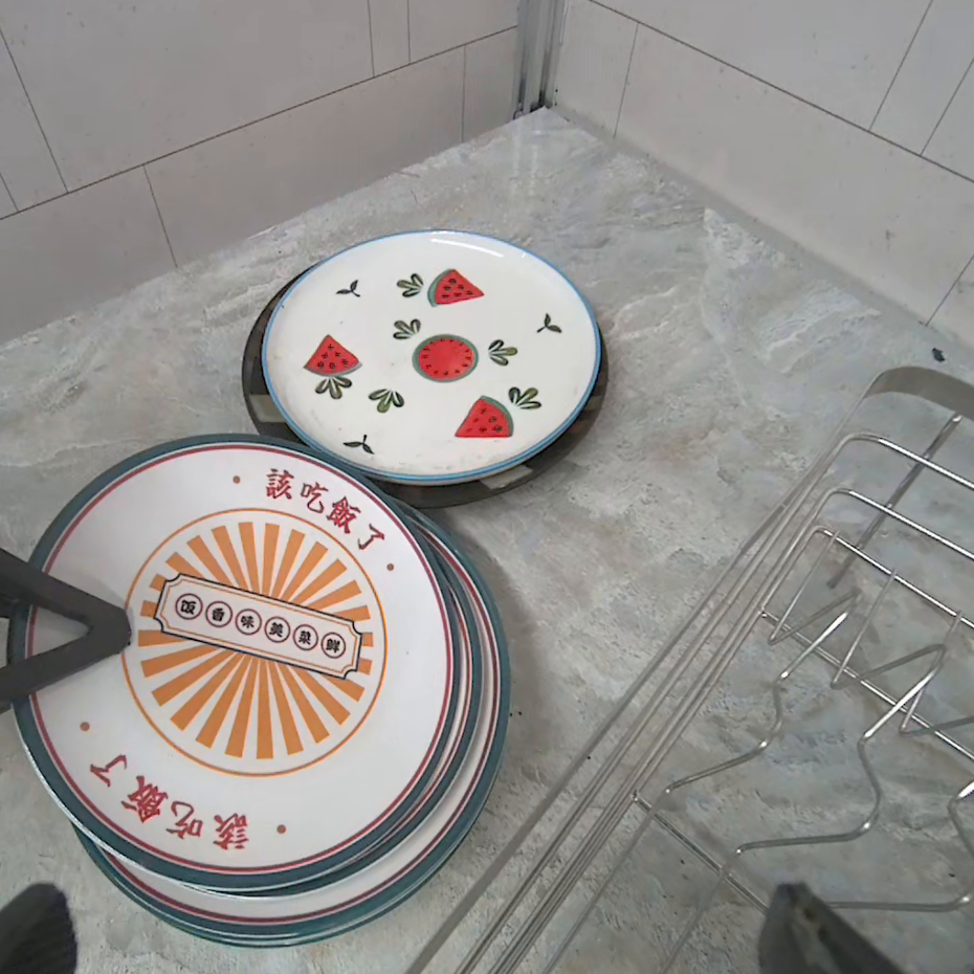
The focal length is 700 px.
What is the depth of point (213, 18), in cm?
50.7
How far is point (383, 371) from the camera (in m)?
0.439
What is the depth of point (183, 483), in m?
0.329
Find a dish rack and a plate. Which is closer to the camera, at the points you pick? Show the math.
Dish rack: at (932, 669), depth: about 33.4 cm
Plate: at (429, 351), depth: about 44.7 cm
Compare the depths: 33.4 < 44.7
Closer: dish rack
